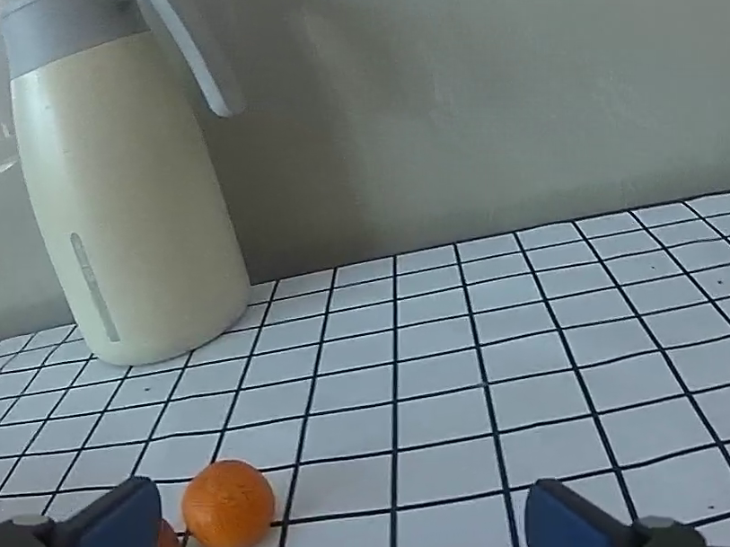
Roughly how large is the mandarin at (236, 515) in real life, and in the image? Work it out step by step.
True size: about 3.8 cm
Edge pixels: (196, 475), (262, 540)
Size in the image = sqrt((262 - 196)^2 + (540 - 475)^2) = 93 px
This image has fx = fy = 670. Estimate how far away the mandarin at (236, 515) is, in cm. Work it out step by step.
Distance = focal length * true size / size in the image = 670 * 3.8 / 93 = 27.4 cm
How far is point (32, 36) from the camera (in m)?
0.361
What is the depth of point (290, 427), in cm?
34.2
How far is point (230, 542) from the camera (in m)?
0.256
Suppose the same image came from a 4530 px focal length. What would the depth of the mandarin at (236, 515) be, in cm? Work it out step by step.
Distance = focal length * true size / size in the image = 4530 * 3.8 / 93 = 185.1 cm
